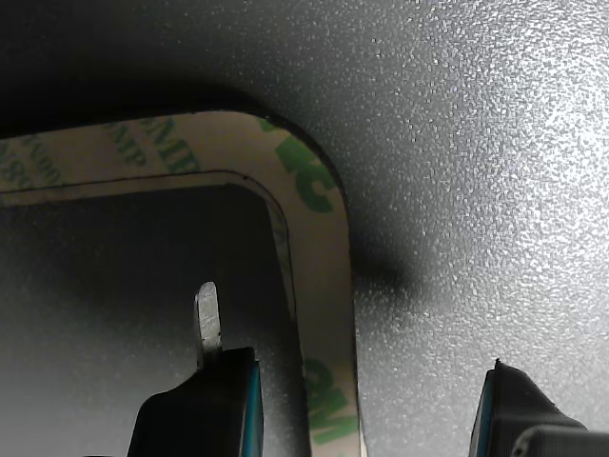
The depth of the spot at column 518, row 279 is 5.5 inches.
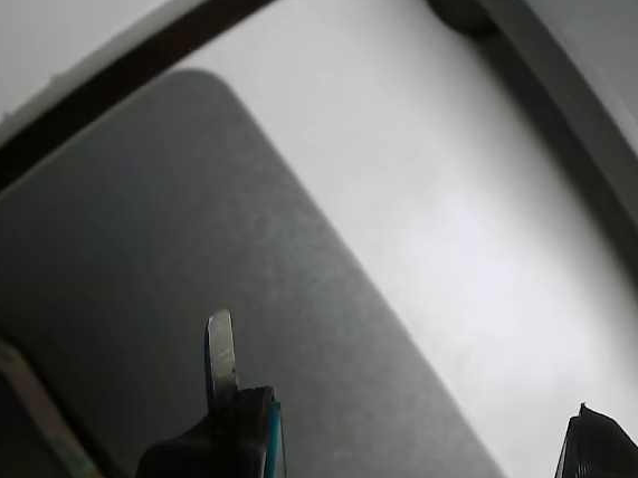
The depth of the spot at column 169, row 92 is 10.3 inches.
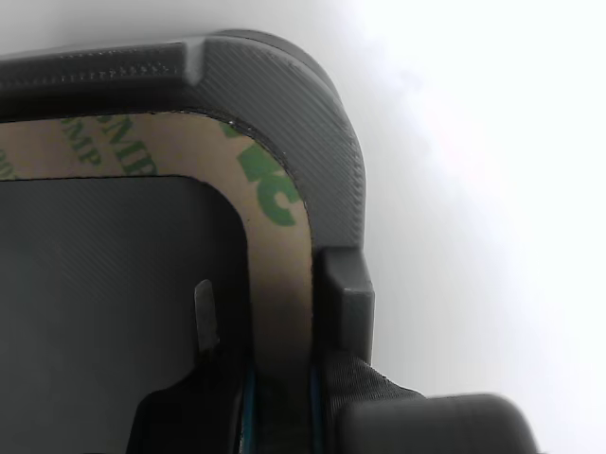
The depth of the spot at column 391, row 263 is 7.6 inches.
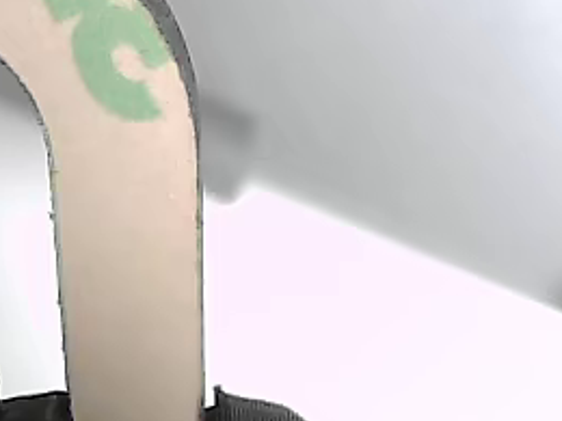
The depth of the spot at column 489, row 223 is 10.5 inches.
